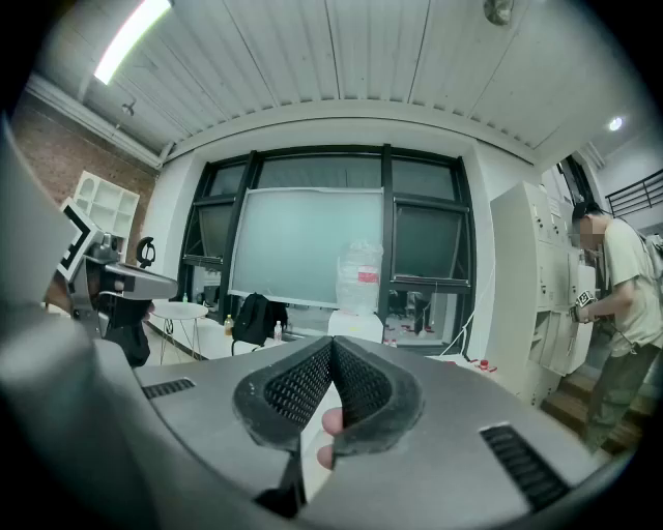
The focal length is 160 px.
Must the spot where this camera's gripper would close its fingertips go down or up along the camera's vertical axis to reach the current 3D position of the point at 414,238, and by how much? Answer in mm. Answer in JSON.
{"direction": "up", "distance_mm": 264}

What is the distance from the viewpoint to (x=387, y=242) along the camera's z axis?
140.4cm

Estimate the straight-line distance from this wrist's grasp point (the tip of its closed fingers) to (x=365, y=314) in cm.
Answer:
83.7

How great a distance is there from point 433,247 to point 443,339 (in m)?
1.015

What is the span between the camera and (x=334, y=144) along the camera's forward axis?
64.51 inches

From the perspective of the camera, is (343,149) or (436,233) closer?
(436,233)

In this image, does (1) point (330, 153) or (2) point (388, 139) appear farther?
(1) point (330, 153)

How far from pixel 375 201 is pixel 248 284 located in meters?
1.654

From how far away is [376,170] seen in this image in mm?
1628

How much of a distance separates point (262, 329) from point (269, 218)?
1.170 meters

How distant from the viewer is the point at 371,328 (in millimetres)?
803

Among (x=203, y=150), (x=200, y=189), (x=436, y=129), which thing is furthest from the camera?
(x=200, y=189)

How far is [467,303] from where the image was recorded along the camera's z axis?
125.2 cm

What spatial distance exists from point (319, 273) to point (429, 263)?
112.1cm

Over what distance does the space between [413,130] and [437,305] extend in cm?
183.9

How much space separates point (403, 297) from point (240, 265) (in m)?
1.801

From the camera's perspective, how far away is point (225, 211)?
5.866 feet

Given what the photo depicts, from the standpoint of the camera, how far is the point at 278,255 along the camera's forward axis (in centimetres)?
161.5

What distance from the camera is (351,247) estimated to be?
0.901 meters

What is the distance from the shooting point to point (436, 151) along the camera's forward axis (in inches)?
56.23

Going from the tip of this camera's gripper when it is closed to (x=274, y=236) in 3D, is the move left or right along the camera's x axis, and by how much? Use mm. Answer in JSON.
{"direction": "left", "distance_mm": 629}

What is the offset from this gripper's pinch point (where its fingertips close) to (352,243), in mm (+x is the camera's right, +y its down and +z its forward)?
(127, -145, 802)

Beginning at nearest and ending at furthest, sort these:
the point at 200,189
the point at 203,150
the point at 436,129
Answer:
the point at 436,129, the point at 203,150, the point at 200,189

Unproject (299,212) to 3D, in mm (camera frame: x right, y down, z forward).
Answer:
(-349, -504, 1636)

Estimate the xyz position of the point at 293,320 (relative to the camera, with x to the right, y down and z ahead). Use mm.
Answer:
(-416, 659, 1602)

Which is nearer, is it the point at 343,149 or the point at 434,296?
the point at 434,296

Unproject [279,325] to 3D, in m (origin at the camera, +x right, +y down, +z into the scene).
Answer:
(-0.503, 0.629, 1.381)
